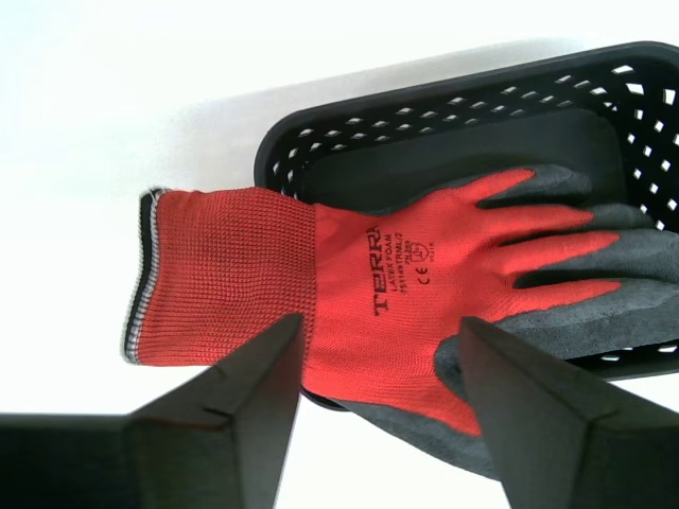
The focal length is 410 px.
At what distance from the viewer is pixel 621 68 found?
0.576 feet

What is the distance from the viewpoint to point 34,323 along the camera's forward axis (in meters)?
0.26

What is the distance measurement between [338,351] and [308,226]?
0.05 metres

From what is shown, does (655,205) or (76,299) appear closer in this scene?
(655,205)

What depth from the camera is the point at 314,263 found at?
0.17 meters

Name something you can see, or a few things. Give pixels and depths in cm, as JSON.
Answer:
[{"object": "black basket", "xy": [445, 116], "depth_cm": 20.2}, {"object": "glove", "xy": [425, 285], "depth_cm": 17.4}]

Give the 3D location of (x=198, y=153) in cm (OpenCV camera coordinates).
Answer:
(-8.8, -6.2, 24.5)

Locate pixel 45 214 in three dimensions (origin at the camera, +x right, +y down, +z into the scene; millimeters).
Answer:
(-192, -27, 259)

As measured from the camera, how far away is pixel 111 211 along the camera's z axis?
25.4 centimetres

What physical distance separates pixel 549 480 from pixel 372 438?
0.613 feet

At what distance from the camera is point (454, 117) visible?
205mm

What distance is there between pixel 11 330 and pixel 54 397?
5.2 centimetres

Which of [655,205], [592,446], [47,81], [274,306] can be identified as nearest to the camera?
[592,446]

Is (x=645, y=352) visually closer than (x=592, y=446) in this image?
No

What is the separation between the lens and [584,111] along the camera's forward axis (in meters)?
0.21

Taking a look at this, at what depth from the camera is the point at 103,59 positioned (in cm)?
24.9

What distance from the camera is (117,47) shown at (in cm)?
24.8

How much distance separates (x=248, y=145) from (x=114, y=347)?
0.505ft
